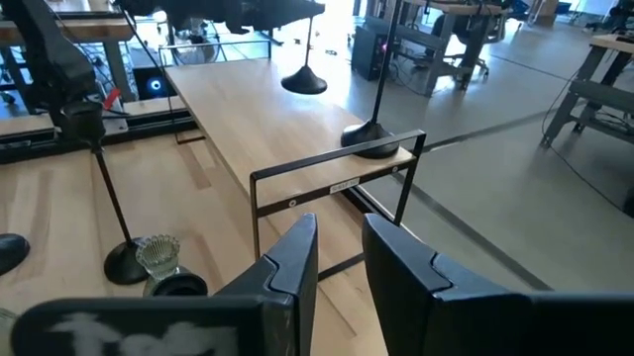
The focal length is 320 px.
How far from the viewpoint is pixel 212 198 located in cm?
50.6

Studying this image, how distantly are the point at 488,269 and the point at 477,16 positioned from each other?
2.69 m

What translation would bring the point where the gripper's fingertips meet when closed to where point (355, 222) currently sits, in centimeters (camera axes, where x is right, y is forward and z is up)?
(4.9, 37.8, -5.1)

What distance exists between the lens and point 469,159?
2339mm

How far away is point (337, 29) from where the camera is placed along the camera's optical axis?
14.202ft

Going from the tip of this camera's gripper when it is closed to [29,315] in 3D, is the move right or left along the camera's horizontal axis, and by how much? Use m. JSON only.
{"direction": "left", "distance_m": 0.040}

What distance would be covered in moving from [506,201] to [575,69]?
3182 mm

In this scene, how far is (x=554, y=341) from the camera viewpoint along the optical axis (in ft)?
0.12

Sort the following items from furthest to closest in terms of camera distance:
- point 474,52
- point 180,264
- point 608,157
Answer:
point 474,52 > point 608,157 > point 180,264

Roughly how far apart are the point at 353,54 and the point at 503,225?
2.52m

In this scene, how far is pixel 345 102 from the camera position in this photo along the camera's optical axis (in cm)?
301.7

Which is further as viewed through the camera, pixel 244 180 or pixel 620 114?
pixel 620 114

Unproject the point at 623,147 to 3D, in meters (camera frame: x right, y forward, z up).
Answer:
(2.535, 2.623, 0.229)

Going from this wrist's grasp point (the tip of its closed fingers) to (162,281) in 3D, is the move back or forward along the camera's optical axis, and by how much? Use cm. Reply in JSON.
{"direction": "forward", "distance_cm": 8.5}

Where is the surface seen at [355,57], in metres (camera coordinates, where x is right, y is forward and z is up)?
(0.441, 3.573, 1.310)

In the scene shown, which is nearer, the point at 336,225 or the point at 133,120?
the point at 336,225

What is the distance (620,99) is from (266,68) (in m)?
2.59

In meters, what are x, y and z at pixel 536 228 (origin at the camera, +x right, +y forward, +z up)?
(1.231, 1.779, -0.297)

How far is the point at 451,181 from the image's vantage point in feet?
6.85

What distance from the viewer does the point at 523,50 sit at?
4517 mm

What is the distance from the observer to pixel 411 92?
3.35 metres

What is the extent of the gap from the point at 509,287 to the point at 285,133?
150.1 centimetres

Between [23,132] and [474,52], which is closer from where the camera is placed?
[23,132]

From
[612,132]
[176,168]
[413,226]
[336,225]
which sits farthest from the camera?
[612,132]

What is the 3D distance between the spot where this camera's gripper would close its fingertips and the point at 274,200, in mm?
186

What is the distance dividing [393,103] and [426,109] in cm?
30.9

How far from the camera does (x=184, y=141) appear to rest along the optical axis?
0.63 meters
